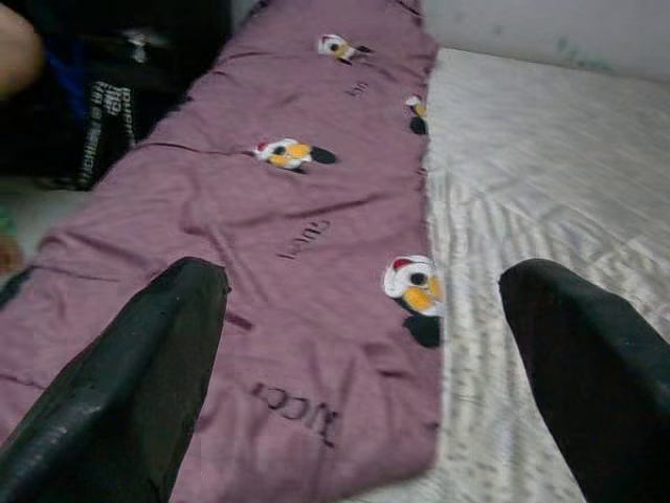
How far is the spot at (136, 156) from me, looking through this camera (centimeters)? Digits only.
69.5
Would you say the spot at (458, 248) is behind the spot at (384, 407), depth-wise, from the camera's view? Return a boolean.
True
Given 95 cm, is the spot at (284, 334) nearer the camera than that? Return a boolean.
True
Depth check: which is nearer the camera, the spot at (252, 406) or the spot at (184, 146)?
spot at (252, 406)
